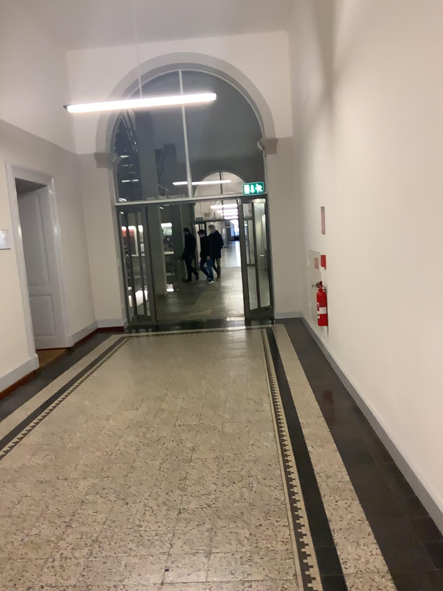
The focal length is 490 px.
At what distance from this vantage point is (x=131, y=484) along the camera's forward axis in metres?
3.06

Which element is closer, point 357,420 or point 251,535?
point 251,535

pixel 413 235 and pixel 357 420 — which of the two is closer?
pixel 413 235

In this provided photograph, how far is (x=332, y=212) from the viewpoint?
16.0ft

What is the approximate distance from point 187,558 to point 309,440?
1.41m

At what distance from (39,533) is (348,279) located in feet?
9.84

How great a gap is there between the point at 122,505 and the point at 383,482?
4.99ft

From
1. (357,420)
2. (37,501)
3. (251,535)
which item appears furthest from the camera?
(357,420)

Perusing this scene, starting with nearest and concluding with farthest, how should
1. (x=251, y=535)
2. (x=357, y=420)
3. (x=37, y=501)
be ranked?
(x=251, y=535)
(x=37, y=501)
(x=357, y=420)

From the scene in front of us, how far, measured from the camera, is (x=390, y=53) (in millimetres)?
2711

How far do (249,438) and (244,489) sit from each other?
719mm

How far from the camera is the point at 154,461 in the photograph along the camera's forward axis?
3.36 metres

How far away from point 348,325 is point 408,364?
1.60 metres

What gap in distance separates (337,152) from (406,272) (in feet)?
6.80

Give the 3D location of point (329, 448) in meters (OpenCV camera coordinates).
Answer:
(0.75, 1.09, 3.35)

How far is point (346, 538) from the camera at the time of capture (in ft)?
7.87

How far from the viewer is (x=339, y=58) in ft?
13.4

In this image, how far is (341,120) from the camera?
4.11 meters

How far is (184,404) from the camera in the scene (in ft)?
14.7

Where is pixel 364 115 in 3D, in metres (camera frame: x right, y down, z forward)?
(0.98, -1.18, 3.34)

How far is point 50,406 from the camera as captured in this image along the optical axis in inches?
181

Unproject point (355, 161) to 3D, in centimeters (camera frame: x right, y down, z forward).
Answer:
(102, -97, 372)
